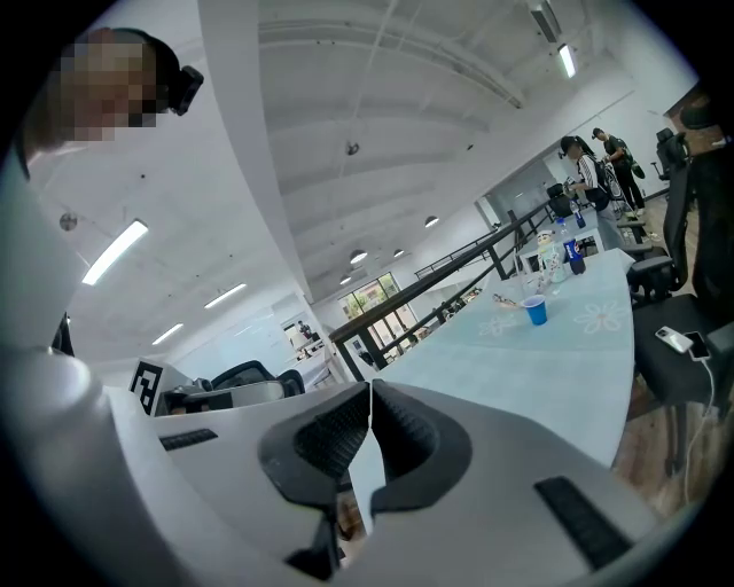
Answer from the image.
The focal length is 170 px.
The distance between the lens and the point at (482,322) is 68.2 centimetres.
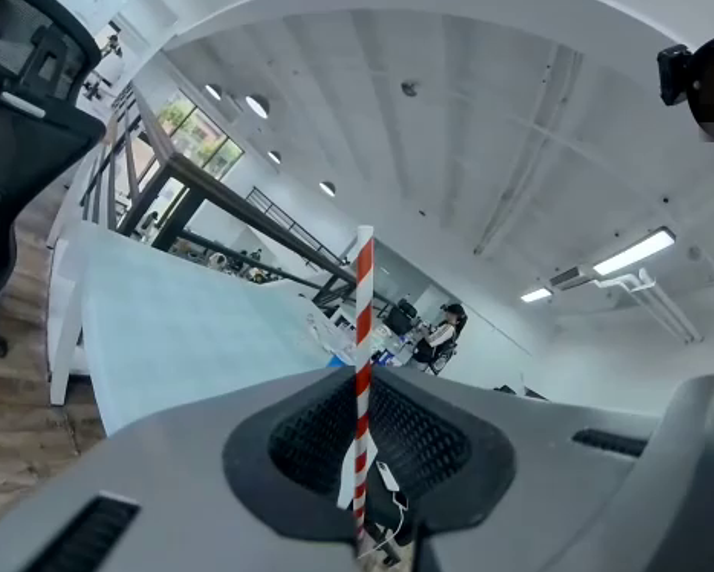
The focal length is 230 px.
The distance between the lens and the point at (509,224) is 370.6 centimetres.
